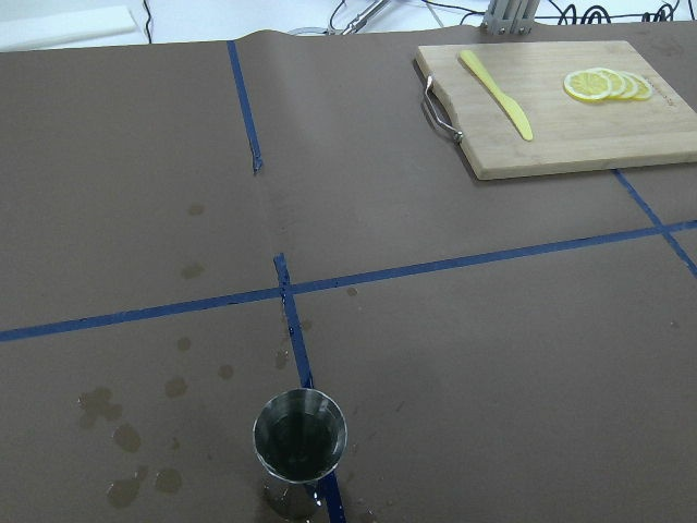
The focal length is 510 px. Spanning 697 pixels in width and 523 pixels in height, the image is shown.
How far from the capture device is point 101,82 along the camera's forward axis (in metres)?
0.586

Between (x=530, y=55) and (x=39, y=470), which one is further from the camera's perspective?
(x=530, y=55)

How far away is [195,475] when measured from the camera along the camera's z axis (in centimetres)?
34.6

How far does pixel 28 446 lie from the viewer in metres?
0.346

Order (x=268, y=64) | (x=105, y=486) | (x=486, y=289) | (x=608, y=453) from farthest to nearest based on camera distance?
(x=268, y=64) > (x=486, y=289) > (x=608, y=453) > (x=105, y=486)

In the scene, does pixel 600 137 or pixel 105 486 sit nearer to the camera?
pixel 105 486

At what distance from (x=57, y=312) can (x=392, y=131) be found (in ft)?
1.271

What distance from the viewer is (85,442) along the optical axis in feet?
1.153

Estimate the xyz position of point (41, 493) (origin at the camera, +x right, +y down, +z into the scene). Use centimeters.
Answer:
(-20.2, 15.0, 33.0)

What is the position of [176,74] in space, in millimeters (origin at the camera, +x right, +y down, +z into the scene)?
(-207, -228, 609)

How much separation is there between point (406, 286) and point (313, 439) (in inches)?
7.98

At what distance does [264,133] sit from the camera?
561mm

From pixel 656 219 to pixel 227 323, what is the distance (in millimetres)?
457

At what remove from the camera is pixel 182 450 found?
35.5 centimetres

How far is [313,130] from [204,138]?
0.120 m

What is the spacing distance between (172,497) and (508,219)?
39.0 centimetres

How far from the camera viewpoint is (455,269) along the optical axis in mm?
474

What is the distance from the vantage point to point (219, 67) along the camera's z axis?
24.65 inches

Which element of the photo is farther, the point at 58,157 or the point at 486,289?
the point at 58,157

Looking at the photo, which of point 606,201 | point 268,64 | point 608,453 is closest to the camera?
point 608,453

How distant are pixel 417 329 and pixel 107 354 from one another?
0.249 metres

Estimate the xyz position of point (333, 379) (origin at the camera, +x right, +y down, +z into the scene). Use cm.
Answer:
(-1.2, 9.1, 39.7)

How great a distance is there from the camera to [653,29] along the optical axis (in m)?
0.799
